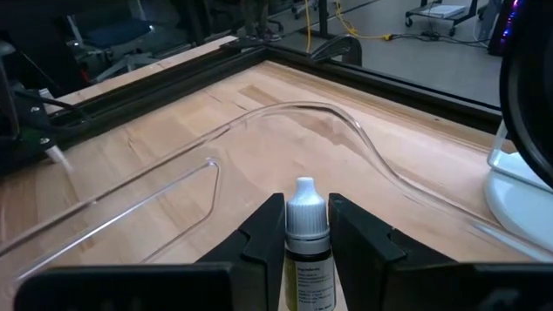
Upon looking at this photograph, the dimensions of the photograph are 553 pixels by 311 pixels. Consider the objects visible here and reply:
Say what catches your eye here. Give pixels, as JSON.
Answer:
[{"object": "clear shallow plastic tray", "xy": [286, 116]}]

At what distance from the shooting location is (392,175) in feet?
0.753

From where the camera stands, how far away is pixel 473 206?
0.195 metres

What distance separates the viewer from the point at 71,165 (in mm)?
308

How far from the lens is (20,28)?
1.687ft

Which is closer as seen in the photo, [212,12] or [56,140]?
[56,140]

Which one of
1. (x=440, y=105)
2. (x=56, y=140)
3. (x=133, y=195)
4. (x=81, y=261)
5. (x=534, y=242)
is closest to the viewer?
(x=534, y=242)

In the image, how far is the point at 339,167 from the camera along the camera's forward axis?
0.246 metres

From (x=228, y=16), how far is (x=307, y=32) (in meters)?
0.824

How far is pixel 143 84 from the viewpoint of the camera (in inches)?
16.67

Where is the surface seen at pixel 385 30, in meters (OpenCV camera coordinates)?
(1.141, -1.309, 2.914)

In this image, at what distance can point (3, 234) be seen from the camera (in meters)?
0.241

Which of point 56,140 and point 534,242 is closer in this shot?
point 534,242

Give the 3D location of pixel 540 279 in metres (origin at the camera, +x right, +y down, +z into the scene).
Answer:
(0.033, 0.016, 0.035)

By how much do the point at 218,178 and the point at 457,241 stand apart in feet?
0.622

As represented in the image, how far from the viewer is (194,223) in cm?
22.1

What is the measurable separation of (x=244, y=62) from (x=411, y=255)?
43.8 centimetres

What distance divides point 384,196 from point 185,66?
377 mm
